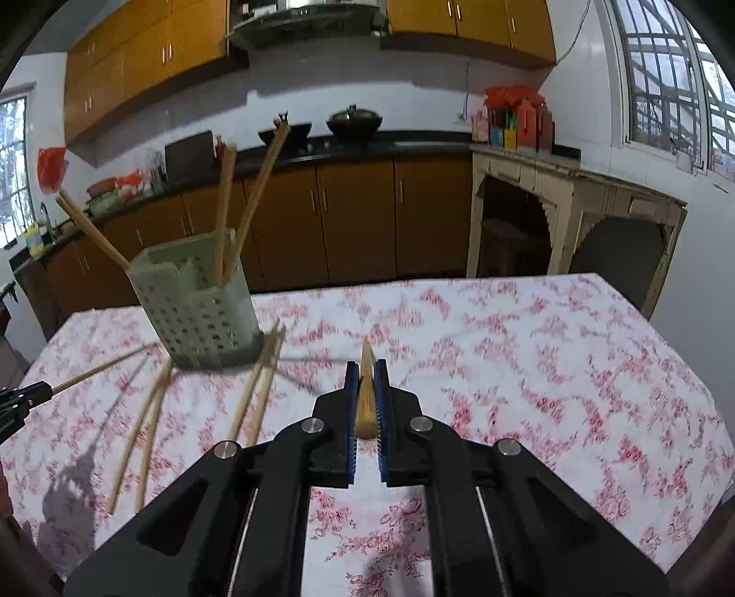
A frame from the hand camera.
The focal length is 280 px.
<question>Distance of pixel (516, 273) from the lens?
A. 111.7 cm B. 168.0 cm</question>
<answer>A.</answer>
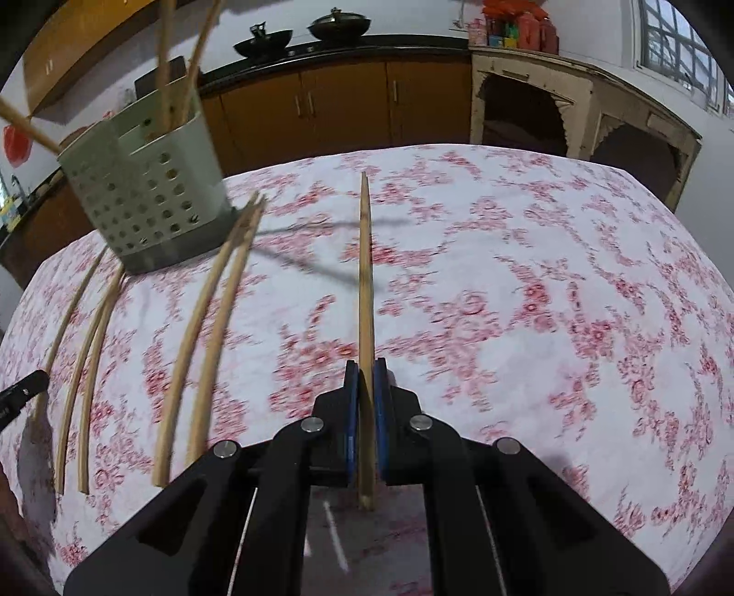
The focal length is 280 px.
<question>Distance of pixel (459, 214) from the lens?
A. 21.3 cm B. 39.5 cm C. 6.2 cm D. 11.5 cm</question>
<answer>A.</answer>
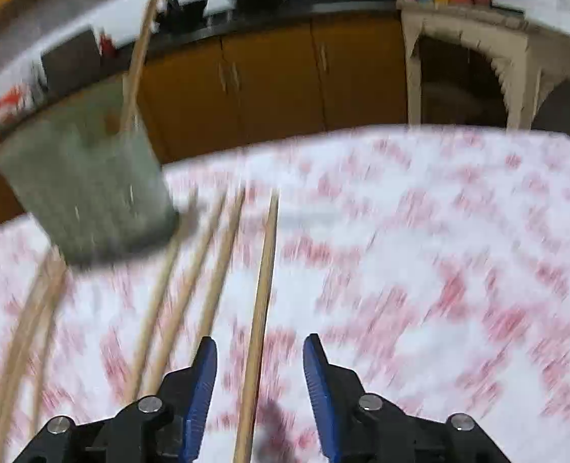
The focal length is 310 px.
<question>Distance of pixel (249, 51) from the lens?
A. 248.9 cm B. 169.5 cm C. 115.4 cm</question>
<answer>C.</answer>
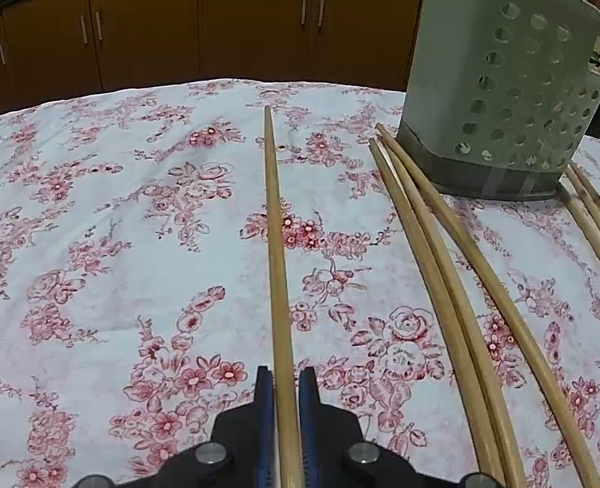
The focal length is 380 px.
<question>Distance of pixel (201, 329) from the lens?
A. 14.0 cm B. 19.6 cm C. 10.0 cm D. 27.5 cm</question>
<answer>A.</answer>
